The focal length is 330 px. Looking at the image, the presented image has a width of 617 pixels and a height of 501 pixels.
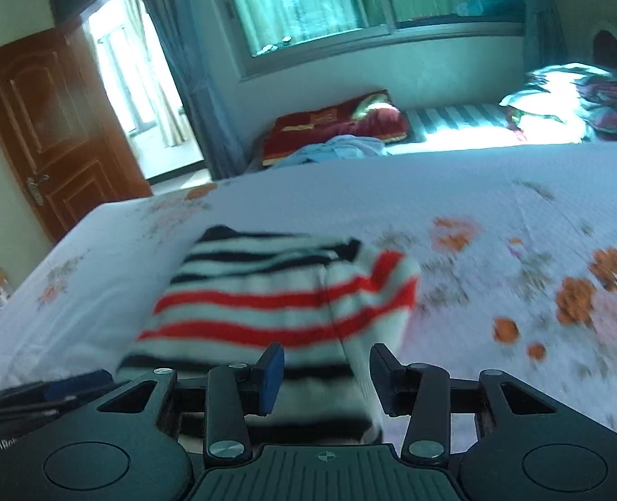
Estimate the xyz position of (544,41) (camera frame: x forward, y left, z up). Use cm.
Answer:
(116.2, -117.7, 110.3)

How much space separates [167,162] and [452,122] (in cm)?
288.2

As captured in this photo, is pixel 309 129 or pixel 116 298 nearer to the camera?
pixel 116 298

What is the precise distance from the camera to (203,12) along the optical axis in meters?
1.47

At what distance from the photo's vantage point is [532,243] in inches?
10.54

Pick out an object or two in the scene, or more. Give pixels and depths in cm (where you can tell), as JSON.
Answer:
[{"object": "bedspread", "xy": [509, 210], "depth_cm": 31.6}, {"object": "wooden door", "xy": [45, 137]}, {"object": "red blanket", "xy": [327, 128]}]

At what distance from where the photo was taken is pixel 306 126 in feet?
4.91

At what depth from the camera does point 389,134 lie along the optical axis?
1249mm

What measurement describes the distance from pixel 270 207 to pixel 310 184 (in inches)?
2.70

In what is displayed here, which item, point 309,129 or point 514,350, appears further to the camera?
point 309,129

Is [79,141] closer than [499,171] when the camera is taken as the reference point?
No

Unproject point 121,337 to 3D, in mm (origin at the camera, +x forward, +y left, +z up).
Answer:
(321, 206, -91)

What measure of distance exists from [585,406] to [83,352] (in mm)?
464

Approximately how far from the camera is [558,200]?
303 millimetres

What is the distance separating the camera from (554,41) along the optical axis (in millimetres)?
1139

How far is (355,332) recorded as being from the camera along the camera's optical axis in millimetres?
202

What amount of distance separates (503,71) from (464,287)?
69.05 inches

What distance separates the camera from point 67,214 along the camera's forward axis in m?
1.77
